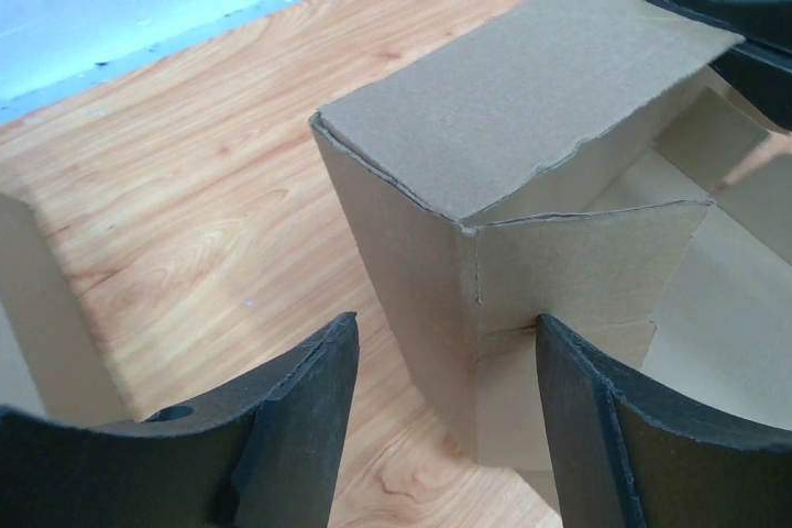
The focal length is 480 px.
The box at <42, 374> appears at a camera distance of 20.3 cm.
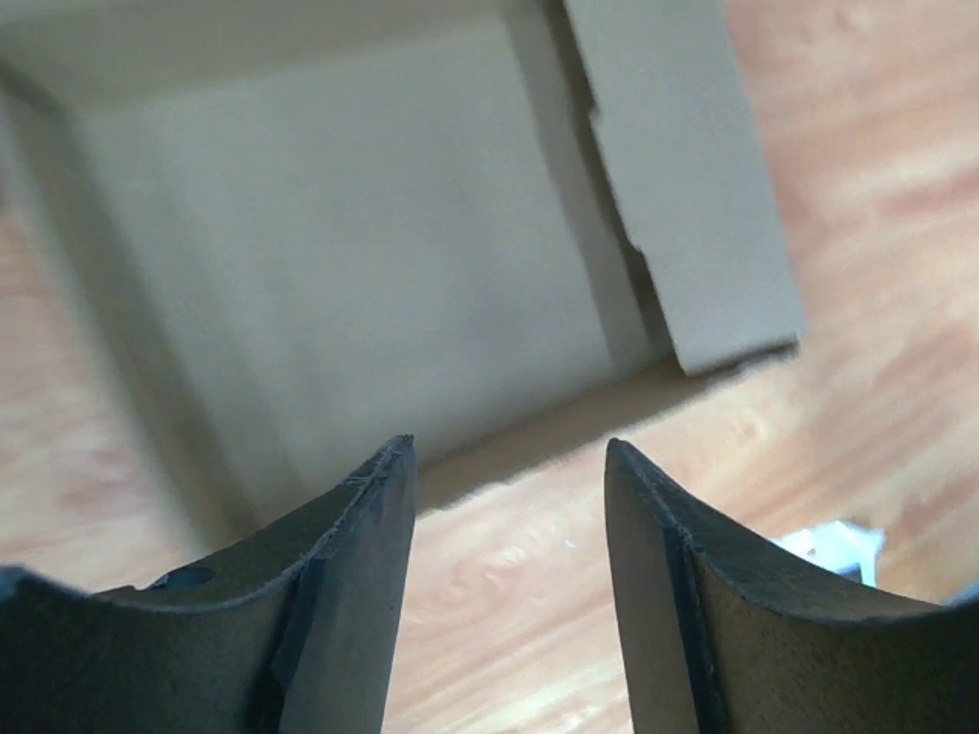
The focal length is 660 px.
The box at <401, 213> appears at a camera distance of 28.6 cm.
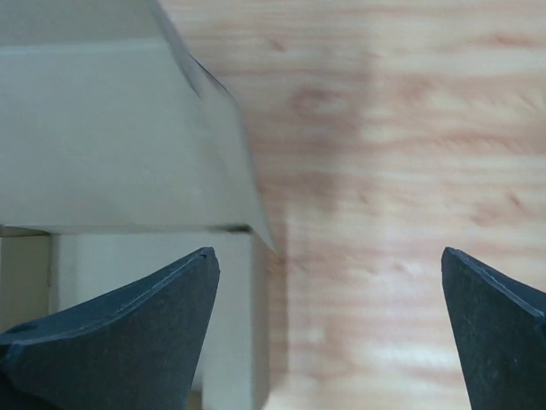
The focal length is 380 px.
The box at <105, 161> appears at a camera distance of 30.6 cm.
